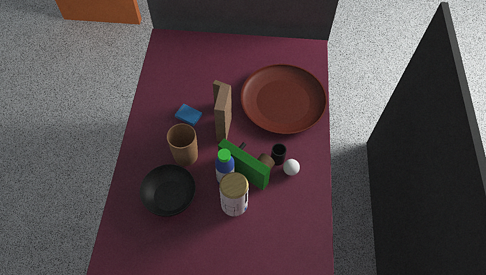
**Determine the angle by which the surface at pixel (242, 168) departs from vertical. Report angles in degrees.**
about 0 deg

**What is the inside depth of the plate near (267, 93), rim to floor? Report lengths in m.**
about 0.020 metres

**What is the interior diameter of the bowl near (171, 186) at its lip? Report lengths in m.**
about 0.134 metres

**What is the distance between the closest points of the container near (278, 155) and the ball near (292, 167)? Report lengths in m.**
about 0.007 metres

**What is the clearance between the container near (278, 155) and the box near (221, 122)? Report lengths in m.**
about 0.128 metres

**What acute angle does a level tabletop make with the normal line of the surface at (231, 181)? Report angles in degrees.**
about 90 deg

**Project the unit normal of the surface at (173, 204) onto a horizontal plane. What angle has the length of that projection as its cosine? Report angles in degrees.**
about 90 deg

